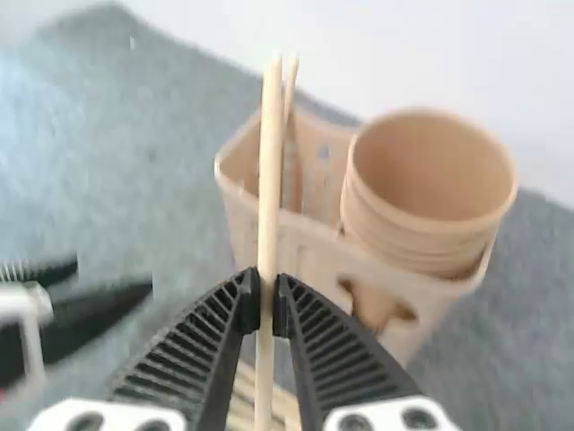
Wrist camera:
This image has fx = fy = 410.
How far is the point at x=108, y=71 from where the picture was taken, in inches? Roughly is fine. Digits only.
23
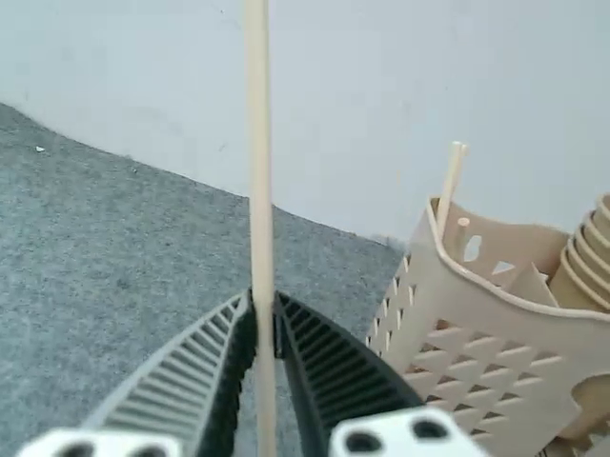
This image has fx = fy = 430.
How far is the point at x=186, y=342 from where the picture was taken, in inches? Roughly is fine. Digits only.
4
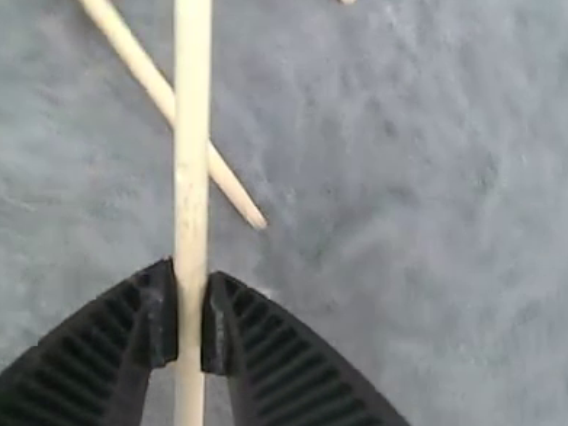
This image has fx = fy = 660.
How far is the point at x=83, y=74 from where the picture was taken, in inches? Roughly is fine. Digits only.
7
